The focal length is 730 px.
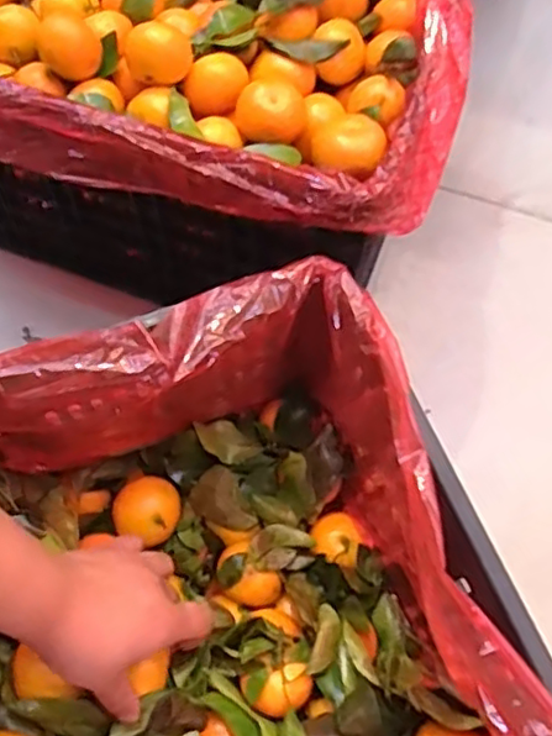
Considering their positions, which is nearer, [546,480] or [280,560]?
[280,560]

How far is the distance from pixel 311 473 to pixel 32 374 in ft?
0.773

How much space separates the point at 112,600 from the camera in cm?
41.9

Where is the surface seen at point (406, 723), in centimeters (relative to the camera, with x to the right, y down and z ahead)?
(8.1, 22.3, 48.1)

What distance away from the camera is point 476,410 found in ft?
2.371

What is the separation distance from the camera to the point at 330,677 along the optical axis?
18.68 inches

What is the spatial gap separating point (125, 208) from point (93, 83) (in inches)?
4.71

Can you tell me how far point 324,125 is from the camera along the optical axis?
0.551 m

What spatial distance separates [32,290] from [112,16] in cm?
30.8

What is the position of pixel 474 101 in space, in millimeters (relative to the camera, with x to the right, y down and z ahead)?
(226, -307, 854)

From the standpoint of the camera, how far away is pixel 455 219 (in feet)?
2.660

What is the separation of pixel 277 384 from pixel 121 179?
8.10 inches

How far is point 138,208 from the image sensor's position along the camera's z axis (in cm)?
63.0

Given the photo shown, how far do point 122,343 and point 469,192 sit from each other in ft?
1.703

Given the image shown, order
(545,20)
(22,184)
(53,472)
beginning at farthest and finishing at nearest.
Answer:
(545,20), (22,184), (53,472)

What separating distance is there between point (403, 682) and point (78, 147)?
1.400ft

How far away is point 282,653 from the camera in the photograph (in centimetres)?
47.3

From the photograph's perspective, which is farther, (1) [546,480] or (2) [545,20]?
(2) [545,20]

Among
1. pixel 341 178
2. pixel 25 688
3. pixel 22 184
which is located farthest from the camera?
pixel 22 184

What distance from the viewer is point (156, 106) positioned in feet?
1.766

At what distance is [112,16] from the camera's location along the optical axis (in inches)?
22.02

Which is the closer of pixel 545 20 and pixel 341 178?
pixel 341 178

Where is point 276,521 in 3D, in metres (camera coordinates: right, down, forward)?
(-0.002, 0.117, 0.569)
